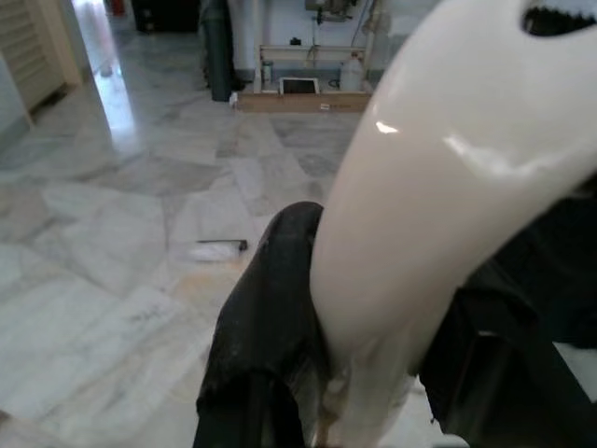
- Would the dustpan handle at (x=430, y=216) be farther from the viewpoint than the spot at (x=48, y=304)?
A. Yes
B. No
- B.
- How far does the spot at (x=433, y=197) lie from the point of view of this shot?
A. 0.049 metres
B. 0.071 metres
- B.
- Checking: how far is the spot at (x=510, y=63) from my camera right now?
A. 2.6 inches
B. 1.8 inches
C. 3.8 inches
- A.
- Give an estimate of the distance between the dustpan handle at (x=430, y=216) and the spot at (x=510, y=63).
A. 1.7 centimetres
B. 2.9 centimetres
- B.
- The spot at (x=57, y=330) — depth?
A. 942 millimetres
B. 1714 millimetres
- A.
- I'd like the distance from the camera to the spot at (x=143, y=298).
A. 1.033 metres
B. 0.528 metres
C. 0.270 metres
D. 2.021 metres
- A.
